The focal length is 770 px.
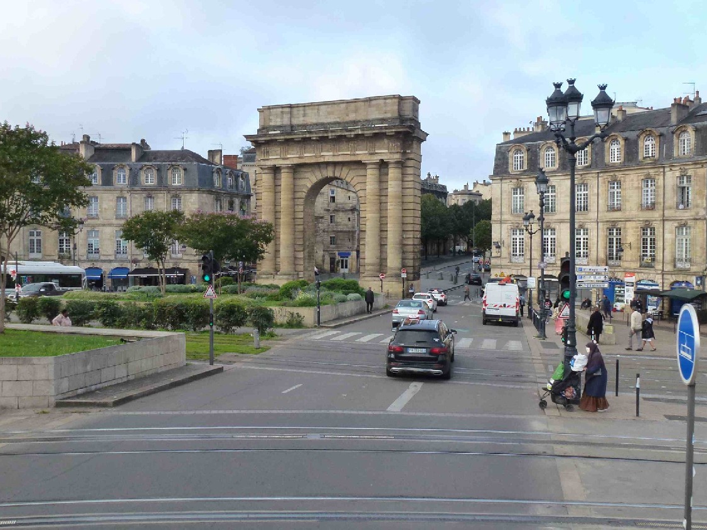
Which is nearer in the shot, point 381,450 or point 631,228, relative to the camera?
point 381,450

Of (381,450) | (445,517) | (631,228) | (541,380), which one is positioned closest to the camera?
(445,517)

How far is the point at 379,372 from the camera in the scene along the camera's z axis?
72.1 ft

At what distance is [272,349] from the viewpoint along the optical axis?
89.3ft

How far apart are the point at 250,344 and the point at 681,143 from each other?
33.6 m

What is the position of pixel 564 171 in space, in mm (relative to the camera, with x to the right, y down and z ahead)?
(15115, -6716, 56314)

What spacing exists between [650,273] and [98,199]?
4775cm

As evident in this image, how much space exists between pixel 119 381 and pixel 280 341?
12101mm

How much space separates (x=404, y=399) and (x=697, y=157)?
37.3m

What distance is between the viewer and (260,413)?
15.4 m

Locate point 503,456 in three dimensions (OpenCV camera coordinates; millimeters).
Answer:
(2321, 2969, 12113)

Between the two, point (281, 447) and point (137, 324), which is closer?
point (281, 447)

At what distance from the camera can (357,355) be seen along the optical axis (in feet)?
85.3

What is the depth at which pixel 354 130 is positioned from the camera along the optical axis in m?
59.9

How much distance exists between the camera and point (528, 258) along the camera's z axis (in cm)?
5894

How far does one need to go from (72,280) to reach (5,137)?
3662cm

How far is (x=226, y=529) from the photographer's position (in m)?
8.44

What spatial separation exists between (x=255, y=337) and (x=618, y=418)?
544 inches

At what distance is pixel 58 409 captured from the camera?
50.6ft

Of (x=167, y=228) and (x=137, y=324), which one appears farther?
(x=167, y=228)

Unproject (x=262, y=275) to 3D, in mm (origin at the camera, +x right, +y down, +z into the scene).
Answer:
(-7572, 836, 63954)

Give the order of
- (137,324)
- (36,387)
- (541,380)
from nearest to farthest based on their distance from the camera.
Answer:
1. (36,387)
2. (541,380)
3. (137,324)

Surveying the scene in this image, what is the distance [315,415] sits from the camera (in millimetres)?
15240
